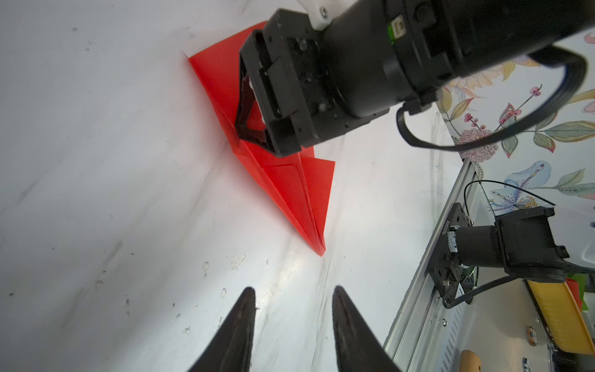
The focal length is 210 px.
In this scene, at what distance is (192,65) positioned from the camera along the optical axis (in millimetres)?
182

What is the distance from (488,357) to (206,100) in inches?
23.09

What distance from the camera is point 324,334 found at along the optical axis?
0.198 metres

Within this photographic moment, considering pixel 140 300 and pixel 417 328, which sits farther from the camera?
pixel 417 328

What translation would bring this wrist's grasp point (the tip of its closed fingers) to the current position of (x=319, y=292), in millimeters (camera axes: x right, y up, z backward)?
(26, -52, -112)

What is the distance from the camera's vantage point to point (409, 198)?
1.133ft

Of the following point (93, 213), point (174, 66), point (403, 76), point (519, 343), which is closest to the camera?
point (403, 76)

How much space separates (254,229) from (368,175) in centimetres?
18.7

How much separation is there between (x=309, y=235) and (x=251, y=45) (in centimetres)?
15.4

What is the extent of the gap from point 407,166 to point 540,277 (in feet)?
0.696

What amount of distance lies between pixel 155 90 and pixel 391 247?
1.026 feet

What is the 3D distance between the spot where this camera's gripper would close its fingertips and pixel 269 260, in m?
0.094

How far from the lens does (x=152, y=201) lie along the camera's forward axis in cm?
14.5

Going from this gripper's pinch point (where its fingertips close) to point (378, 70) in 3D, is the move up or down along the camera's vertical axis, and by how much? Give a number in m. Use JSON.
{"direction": "up", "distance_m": 0.102}

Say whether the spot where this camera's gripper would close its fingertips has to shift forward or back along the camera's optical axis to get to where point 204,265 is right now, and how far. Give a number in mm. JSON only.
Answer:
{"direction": "forward", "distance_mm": 60}

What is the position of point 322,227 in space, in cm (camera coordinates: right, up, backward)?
(2.8, -4.3, -20.8)

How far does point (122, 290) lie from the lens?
0.417ft

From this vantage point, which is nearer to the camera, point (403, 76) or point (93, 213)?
point (403, 76)

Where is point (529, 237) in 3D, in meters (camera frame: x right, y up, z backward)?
(0.316, -0.071, -0.279)

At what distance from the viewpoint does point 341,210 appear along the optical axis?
0.814 ft

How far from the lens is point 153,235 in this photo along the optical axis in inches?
5.56

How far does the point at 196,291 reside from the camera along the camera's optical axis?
14.8 centimetres

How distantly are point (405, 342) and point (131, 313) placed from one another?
0.295m

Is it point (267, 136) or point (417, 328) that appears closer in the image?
point (267, 136)

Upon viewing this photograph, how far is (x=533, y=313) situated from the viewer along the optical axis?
57.2 centimetres

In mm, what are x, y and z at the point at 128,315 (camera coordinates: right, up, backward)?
(-100, -76, -126)

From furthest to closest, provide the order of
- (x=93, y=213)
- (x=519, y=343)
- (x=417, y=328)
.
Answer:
(x=519, y=343)
(x=417, y=328)
(x=93, y=213)
